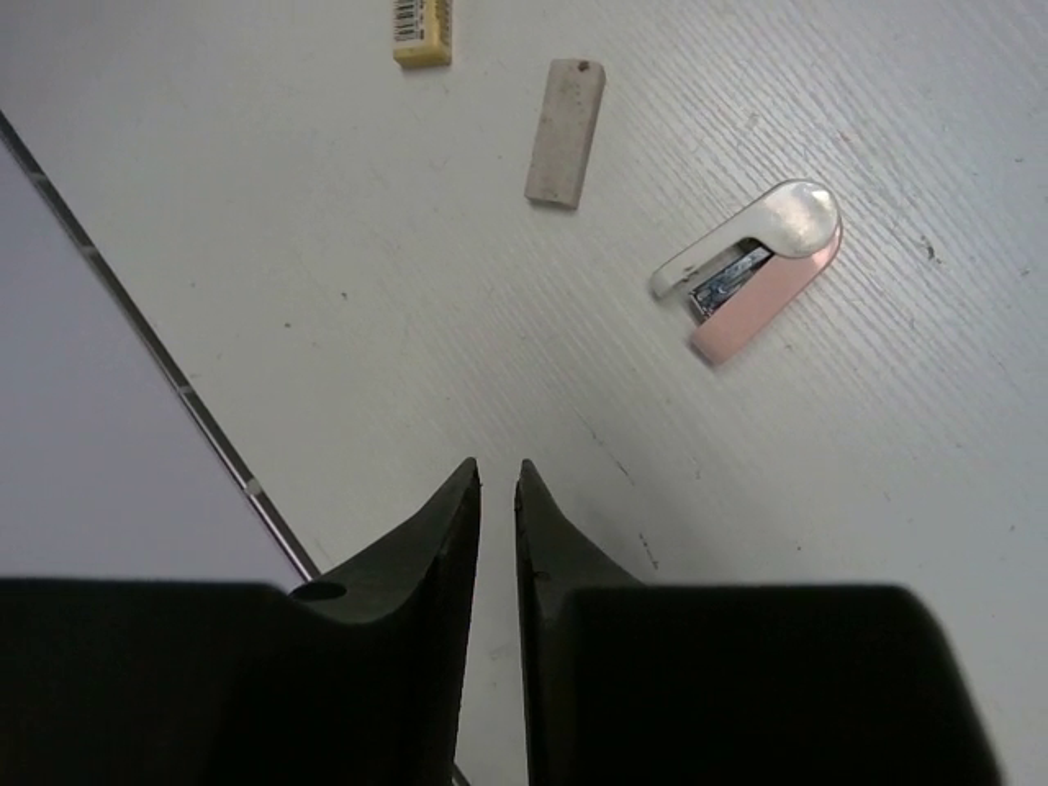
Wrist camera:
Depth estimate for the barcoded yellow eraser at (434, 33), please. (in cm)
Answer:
26.0 cm
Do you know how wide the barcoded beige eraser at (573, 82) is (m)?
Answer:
0.022 m
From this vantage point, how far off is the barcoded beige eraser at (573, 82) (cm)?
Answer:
24.7 cm
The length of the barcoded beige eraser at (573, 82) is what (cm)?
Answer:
5.5 cm
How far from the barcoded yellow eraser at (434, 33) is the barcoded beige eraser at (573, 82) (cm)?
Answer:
6.3 cm
